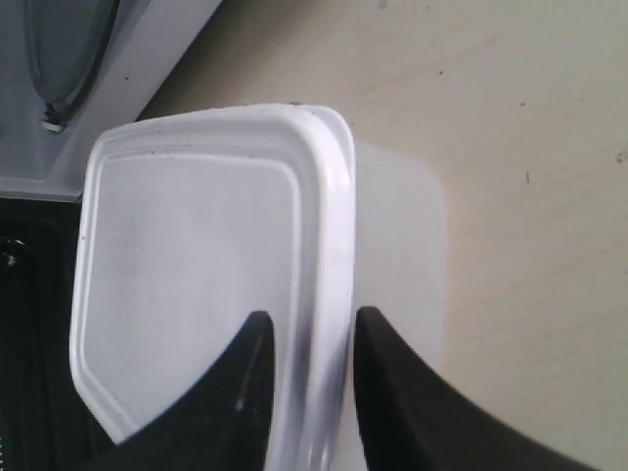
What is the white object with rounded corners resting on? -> The white object is on a beige surface with small dark specks.
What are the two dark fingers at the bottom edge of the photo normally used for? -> Gripping and holding objects
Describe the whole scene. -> A white, smooth-looking object with rounded corners and a raised rim sits on a beige, speckled surface. Two dark gripper fingers reach in from the bottom, close to its side. Grey and black objects are partly visible along the left side.
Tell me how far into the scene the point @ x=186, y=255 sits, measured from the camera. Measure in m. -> The point @ x=186, y=255 is at a depth of 0.174 metres.
